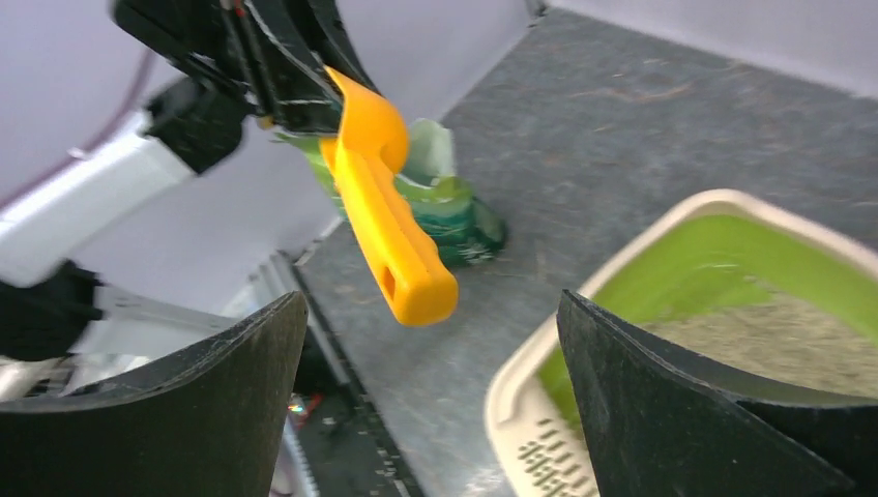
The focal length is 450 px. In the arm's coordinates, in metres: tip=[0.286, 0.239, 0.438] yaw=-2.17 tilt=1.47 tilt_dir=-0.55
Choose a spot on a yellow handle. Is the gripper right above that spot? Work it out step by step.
Yellow handle: pixel (412, 276)
Going straight down, the gripper lands at: (446, 314)
Gap right in the picture ~ -0.007 m
Gap up in the picture ~ 0.011 m
Picture right, in the arm's axes = (cos(yaw), sin(yaw)) = (cos(-2.17), sin(-2.17)) = (-0.564, -0.826)
Picture up, in the arm's axes = (-sin(yaw), cos(yaw)) = (0.826, -0.564)
Move = gap right * picture right + gap up * picture up = -0.007 * (-0.564, -0.826) + 0.011 * (0.826, -0.564) = (0.013, 0.000) m
New position = tip + move = (0.286, 0.239) + (0.013, 0.000) = (0.299, 0.239) m
Distance to move = sqrt(0.013**2 + 0.000**2) = 0.013 m
Lined up (within 0.02 m)? 0.013 < 0.02, so yes
